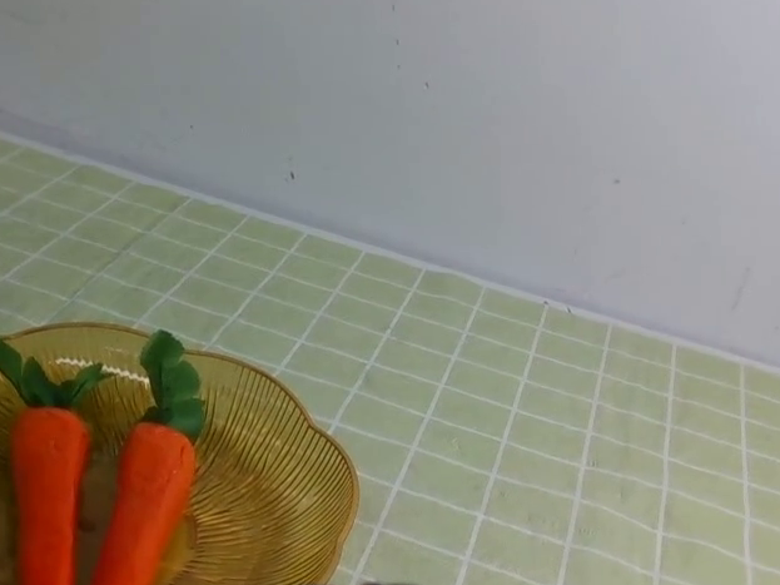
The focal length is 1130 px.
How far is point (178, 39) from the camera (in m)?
0.857
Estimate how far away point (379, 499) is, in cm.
61.9
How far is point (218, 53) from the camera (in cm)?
85.4
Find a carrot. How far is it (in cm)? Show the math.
Location: (158, 451)
Edge pixels: (116, 495), (186, 512)
Span in the image = sqrt((186 - 116)**2 + (512 - 495)**2) = 72 px
True span ~ 3.4 cm
Depth = focal length * true span / span in the image = 1130 * 3.4 / 72 = 53.4 cm
